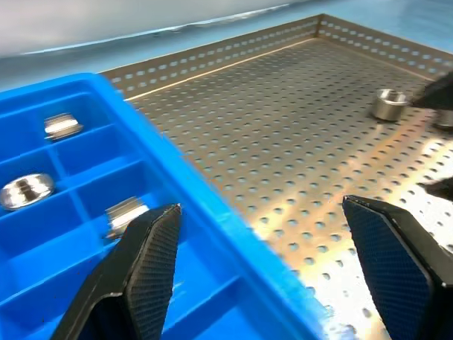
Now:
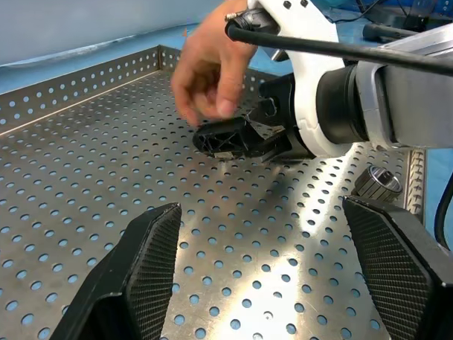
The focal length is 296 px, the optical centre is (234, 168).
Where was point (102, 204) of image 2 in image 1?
[275, 140]
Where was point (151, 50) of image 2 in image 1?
[312, 18]
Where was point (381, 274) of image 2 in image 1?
on the gripper
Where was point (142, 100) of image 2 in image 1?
[299, 64]
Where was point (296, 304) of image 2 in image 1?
hidden
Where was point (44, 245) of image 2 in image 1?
[237, 158]
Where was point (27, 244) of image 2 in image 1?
[226, 156]
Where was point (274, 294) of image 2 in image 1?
hidden
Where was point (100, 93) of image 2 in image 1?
[265, 54]
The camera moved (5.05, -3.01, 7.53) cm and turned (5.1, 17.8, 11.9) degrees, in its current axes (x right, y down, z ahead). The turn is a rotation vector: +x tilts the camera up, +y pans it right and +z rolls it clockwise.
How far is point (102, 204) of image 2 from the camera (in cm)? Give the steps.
Same point in image 1: (275, 140)
Lens distortion: small
Without the rotation = (275, 140) rotated by (-5.1, -17.8, -11.9) degrees = (179, 168)
Disparity in x = 179 - 102 = 77 px
Pixels from centre = 179 - 234 = -55 px
Depth = (focal length * move right - pixels from centre * move ahead) / disparity = (296 * 5.05 - (-55) * 7.53) / 77 = (1494.8 - (-414.15)) / 77 = 1908.95 / 77 = 24.8 cm
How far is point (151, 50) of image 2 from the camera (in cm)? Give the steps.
Same point in image 1: (312, 18)
Lens distortion: small
Without the rotation = (312, 18) rotated by (-5.1, -17.8, -11.9) degrees = (190, 49)
Disparity in x = 190 - 151 = 39 px
Pixels from centre = 190 - 234 = -44 px
Depth = (focal length * move right - pixels from centre * move ahead) / disparity = (296 * 5.05 - (-44) * 7.53) / 39 = (1494.8 - (-331.32)) / 39 = 1826.12 / 39 = 46.8 cm
